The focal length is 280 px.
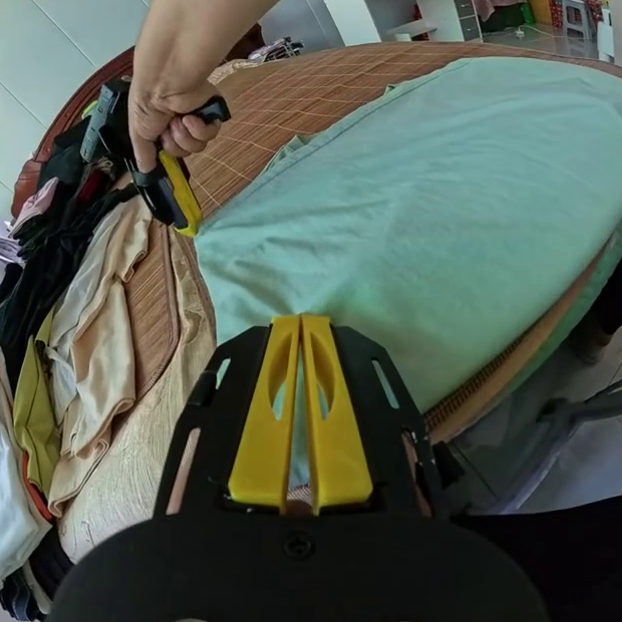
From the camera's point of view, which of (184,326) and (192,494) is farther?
(184,326)

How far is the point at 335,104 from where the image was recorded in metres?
0.599

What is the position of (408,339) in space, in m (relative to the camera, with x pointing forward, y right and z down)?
(0.197, 0.071, 0.020)

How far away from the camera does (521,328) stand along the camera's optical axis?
176mm

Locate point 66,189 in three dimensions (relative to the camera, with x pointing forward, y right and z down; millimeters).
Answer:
(1307, -1550, -811)

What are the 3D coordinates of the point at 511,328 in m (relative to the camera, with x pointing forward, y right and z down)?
(0.176, 0.145, 0.011)

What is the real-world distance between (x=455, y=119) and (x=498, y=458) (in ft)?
2.926

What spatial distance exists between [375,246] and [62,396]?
63.3 cm

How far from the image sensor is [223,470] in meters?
0.061

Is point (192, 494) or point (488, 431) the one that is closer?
point (192, 494)

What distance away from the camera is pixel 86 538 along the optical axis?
222 millimetres

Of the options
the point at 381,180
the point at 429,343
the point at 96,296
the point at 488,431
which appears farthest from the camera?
the point at 488,431

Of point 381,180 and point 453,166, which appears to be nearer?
point 453,166

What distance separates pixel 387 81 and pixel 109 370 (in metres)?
0.882

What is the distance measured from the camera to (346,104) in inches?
22.64

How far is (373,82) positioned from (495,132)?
1.580 ft

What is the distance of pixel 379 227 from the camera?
0.270 m

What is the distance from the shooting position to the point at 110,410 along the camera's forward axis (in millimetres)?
308

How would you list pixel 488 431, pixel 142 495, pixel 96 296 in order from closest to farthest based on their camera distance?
1. pixel 142 495
2. pixel 96 296
3. pixel 488 431

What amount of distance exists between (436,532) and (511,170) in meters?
0.331

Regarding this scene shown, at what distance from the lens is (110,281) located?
588 millimetres

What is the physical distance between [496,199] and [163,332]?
1.526ft

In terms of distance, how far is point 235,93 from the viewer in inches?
50.15
